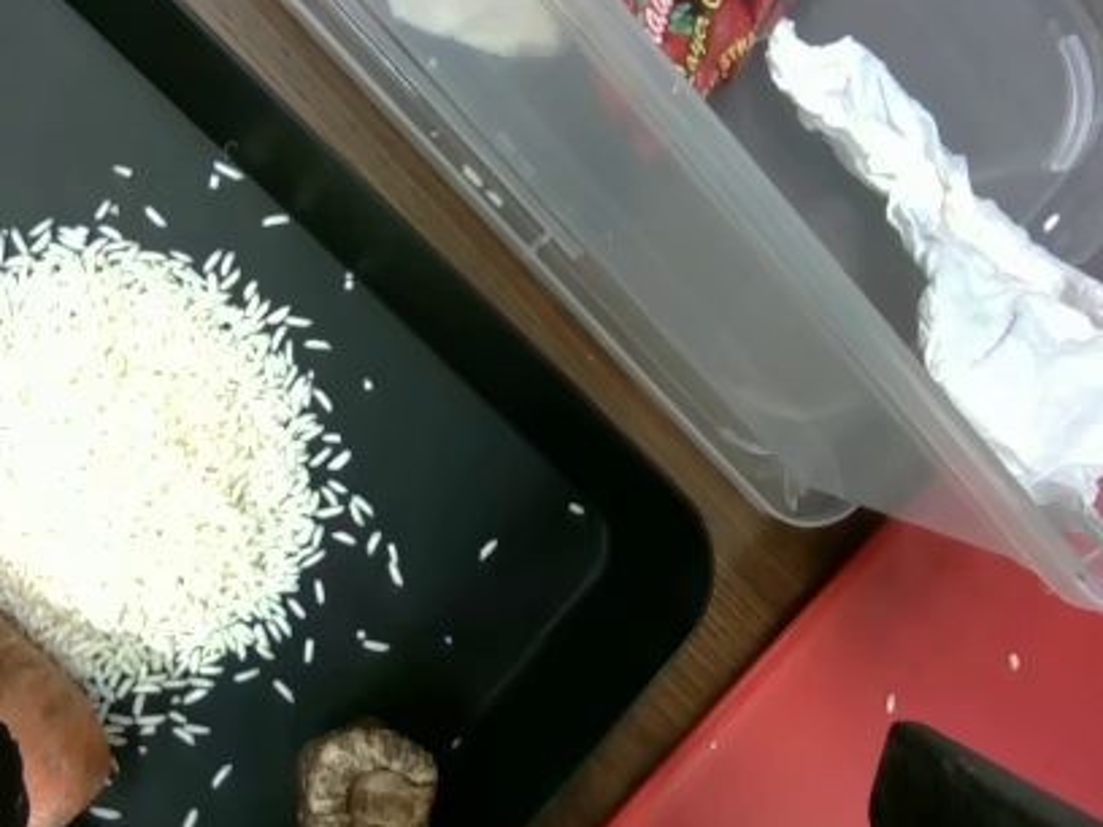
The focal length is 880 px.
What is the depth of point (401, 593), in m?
0.23
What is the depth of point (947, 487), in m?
0.17
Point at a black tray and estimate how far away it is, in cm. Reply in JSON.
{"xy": [482, 536], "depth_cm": 23.7}
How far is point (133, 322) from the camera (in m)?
0.21
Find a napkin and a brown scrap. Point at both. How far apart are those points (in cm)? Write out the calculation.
Napkin: pixel (1020, 293), depth ≈ 19.9 cm
Brown scrap: pixel (366, 809), depth ≈ 21.5 cm
Offset in the image plane ≈ 19.5 cm
Depth offset = 21.5 - 19.9 = 1.6 cm
Distance = √(offset in the image plane² + depth offset²) = √(19.5² + 1.6²) = 19.6 cm
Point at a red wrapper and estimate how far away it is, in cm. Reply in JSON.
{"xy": [698, 12], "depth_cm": 21.3}
